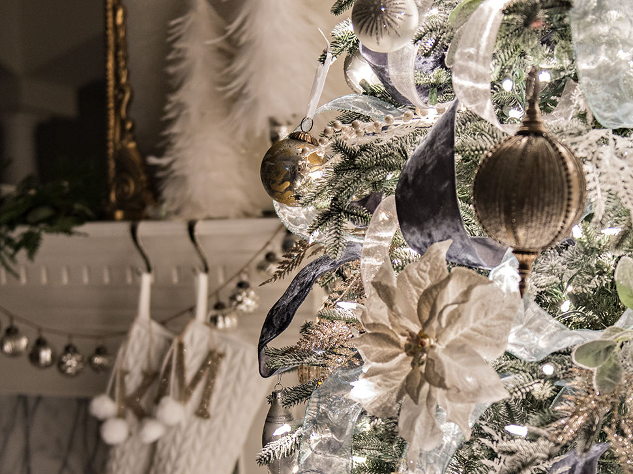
Please compute the straight-line distance between the gold finial ornament at (530,189) and the silver mercury glass ornament at (273,434). 50 cm
Which is closer: the gold finial ornament at (530,189), the white bottle brush tree at (270,23)? the gold finial ornament
How far apart, point to point, are the white quilted stocking at (195,459) and the white bottle brush tree at (270,23)? 73 cm
65 cm — is the silver mercury glass ornament at (273,434) closer than that to the camera? no
how far away is pixel (53,57) from pixel (10,329) 55 cm
How far away from the viewer does the white quilted stocking at (195,459) sit? 238 cm
